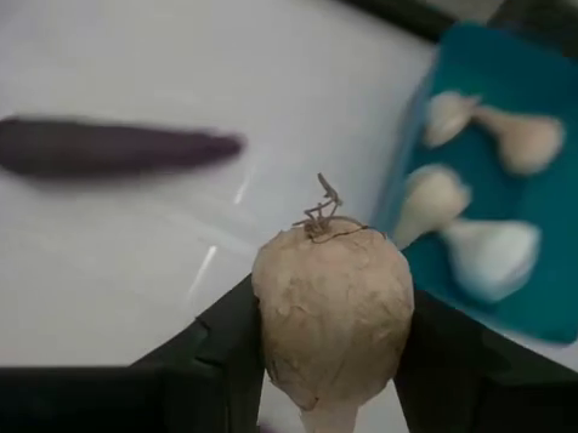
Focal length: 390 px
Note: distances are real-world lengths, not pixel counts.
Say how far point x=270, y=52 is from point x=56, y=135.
16.7 cm

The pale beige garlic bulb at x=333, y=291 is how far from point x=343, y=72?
27.2 cm

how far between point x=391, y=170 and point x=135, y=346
21.8 cm

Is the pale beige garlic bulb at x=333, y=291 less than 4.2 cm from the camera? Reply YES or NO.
NO

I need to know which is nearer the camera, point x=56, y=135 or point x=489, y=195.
point x=56, y=135

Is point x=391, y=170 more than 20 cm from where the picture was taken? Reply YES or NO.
YES

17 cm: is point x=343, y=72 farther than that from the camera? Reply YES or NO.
YES

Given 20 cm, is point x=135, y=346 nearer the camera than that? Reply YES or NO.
NO

